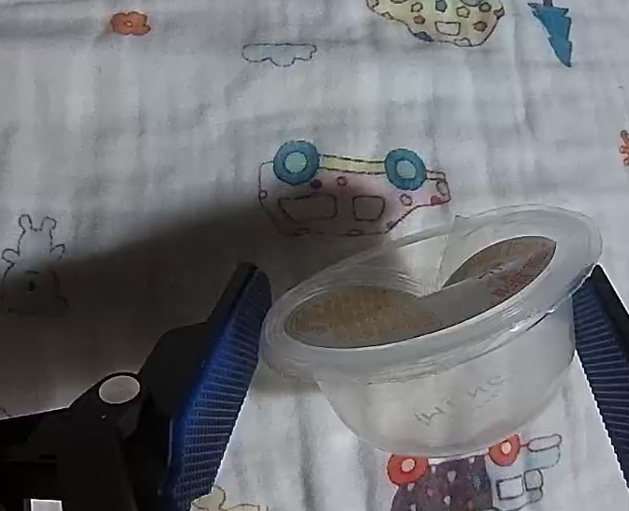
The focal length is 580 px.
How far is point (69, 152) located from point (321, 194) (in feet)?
0.23

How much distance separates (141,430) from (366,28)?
0.457 ft

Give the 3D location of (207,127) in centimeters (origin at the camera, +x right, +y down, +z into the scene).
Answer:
(-3.0, -3.4, 15.4)

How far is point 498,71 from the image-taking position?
176 mm

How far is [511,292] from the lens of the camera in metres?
0.10

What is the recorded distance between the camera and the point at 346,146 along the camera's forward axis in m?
0.16

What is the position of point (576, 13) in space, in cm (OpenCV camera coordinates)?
(9.9, -9.1, 19.0)

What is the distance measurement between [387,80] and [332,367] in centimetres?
10.1

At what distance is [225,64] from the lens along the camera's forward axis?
15.9cm

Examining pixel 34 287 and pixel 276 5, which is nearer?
pixel 34 287

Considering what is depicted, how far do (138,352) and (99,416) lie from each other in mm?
64

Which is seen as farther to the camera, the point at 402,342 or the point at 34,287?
the point at 34,287

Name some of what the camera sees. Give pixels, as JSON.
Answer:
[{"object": "clear plastic cup", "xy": [446, 364]}]

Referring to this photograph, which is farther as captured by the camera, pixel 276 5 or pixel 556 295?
pixel 276 5

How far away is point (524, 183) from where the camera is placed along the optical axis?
16.9 cm

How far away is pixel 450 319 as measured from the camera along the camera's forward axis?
0.324ft

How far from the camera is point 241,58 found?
0.16 meters

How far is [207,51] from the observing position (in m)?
0.16
